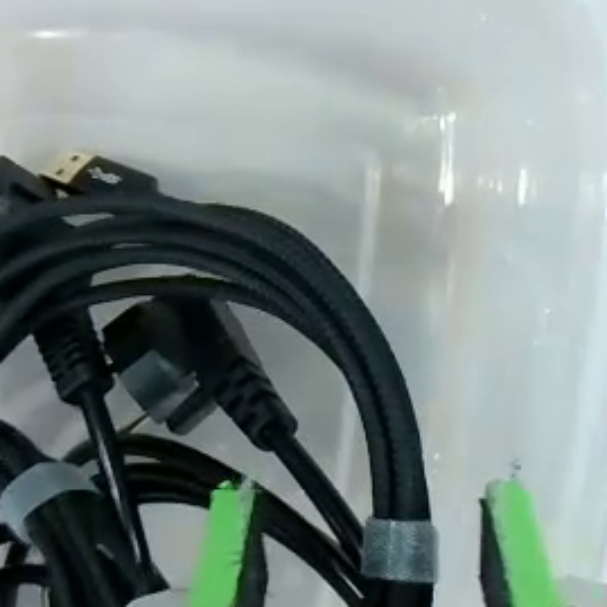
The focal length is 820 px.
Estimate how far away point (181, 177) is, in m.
0.228
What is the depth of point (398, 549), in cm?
14.3
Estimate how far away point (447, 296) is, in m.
0.238
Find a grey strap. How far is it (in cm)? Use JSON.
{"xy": [400, 547], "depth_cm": 14.3}
